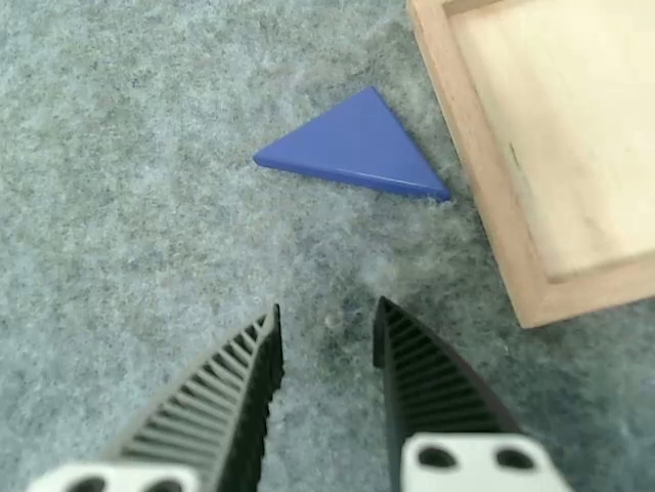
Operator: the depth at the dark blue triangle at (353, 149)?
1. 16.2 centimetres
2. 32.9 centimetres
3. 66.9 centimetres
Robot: 1
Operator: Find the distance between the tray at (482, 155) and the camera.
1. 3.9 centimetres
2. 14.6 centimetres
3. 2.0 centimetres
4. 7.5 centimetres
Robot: 2
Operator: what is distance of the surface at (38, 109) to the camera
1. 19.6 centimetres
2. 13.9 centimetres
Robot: 1
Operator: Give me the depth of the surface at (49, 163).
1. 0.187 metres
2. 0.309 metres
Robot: 1
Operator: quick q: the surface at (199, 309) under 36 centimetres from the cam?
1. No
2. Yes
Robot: 2
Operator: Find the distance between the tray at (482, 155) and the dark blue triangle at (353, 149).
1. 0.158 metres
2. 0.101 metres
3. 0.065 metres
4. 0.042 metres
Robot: 4
